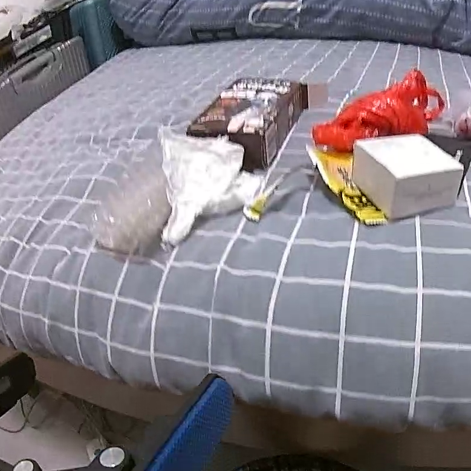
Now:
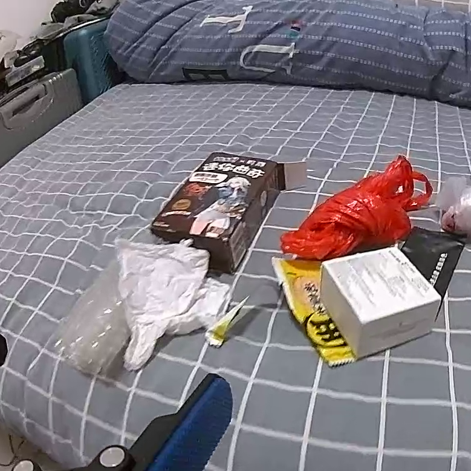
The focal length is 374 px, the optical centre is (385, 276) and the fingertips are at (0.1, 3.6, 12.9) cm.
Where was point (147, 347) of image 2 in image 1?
[186, 223]
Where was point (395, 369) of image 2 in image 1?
[426, 229]
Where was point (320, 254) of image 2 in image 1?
[350, 142]
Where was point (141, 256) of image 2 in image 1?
[181, 146]
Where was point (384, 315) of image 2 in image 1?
[416, 174]
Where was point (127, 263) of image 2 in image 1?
[170, 149]
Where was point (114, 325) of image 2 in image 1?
[154, 202]
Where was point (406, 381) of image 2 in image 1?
[437, 237]
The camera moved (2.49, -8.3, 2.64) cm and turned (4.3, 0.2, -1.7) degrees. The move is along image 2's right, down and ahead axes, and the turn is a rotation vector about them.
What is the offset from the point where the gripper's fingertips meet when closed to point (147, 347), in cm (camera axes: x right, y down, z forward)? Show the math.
In image 1: (186, 223)
Lens distortion: too large to triangulate
Depth by eye: about 24.6 cm
Right of the camera: about -18.7 cm
Down from the camera: about 5.6 cm
Offset = (right, down, depth) - fingertips = (-18.7, 5.6, 24.6) - (0.1, 3.6, 12.9) = (-18.8, 2.0, 11.7) cm
Between the fingers? no
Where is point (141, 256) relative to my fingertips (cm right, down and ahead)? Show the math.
In image 1: (181, 146)
Lens distortion: too large to triangulate
Depth by eye: about 26.6 cm
Right of the camera: about -20.6 cm
Down from the camera: about -1.7 cm
Offset = (right, down, depth) - fingertips = (-20.6, -1.7, 26.6) - (0.1, 3.6, 12.9) = (-20.7, -5.3, 13.7) cm
Between the fingers? no
